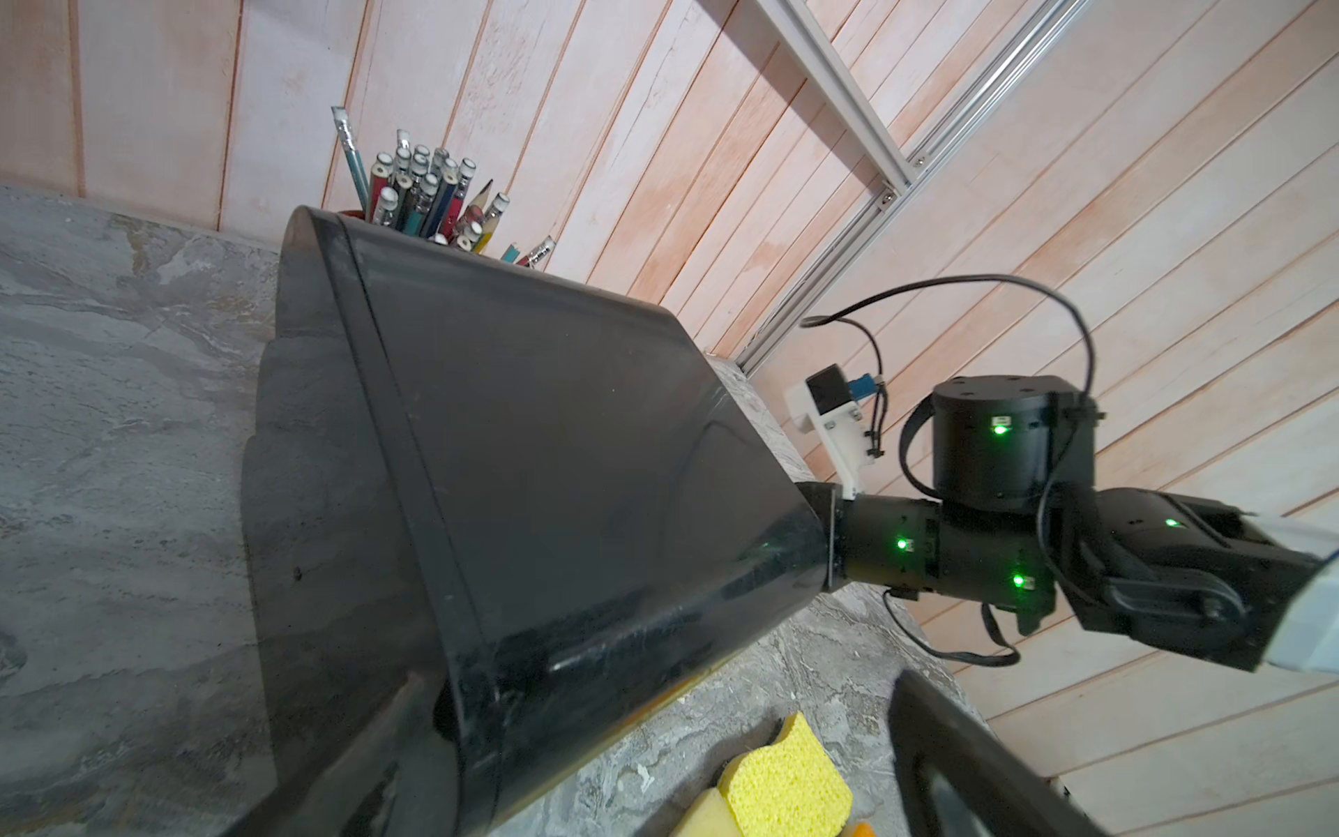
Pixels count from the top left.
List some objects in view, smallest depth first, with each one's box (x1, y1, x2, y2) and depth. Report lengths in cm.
- pencil: [372, 187, 399, 226]; 21.6 cm
- pencil: [404, 172, 439, 236]; 22.2 cm
- pencil: [423, 156, 459, 237]; 22.5 cm
- yellow sponge: [719, 713, 854, 837]; 32.2 cm

